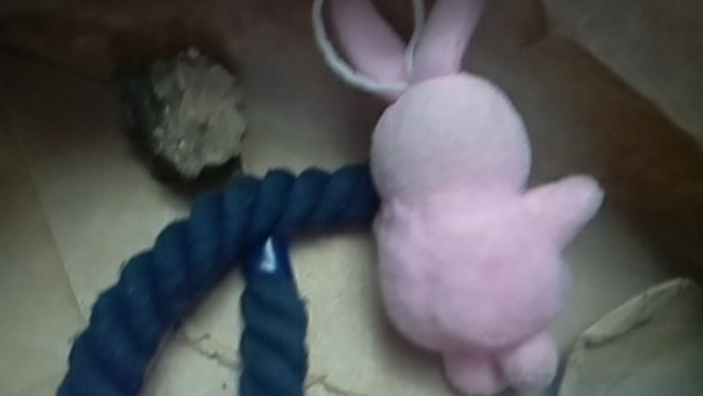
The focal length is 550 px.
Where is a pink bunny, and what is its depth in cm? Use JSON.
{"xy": [473, 273], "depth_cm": 11.2}
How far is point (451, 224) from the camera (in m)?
0.113
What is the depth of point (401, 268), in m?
0.120
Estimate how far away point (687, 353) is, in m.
0.141
